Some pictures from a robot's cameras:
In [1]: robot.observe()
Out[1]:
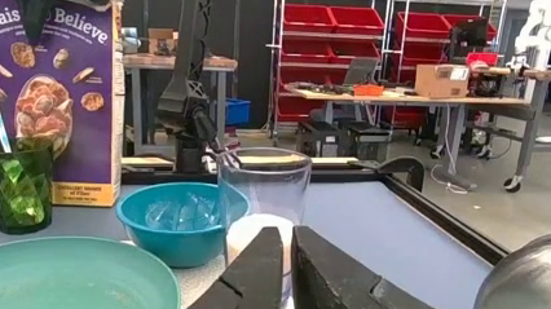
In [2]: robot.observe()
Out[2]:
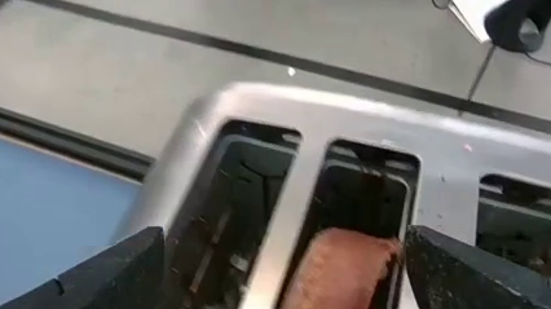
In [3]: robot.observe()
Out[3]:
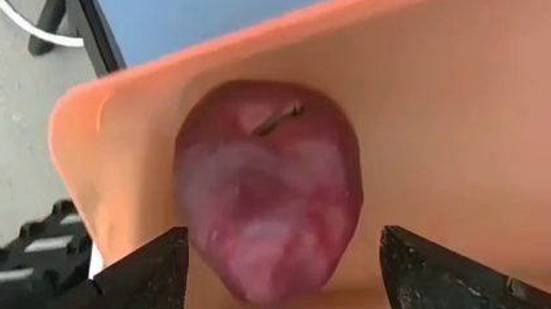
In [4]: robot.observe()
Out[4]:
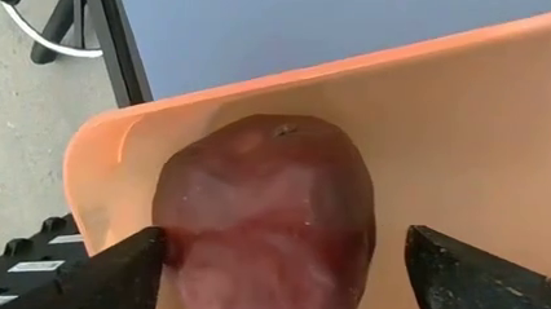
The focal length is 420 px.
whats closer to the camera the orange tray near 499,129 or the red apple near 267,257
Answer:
The red apple.
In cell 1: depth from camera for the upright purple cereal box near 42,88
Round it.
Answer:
Roughly 53 cm.
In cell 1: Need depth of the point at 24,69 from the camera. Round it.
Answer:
Roughly 52 cm.
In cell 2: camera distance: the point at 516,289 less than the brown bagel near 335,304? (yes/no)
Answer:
Yes.
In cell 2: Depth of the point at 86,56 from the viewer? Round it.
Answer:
Roughly 154 cm.
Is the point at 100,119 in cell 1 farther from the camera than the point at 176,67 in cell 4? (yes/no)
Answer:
Yes.
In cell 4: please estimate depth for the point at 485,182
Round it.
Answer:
Roughly 15 cm.
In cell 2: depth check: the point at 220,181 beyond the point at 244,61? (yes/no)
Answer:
No.
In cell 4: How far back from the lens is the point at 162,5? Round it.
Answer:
Roughly 15 cm.
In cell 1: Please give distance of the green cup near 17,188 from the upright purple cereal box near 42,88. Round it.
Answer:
Roughly 16 cm.
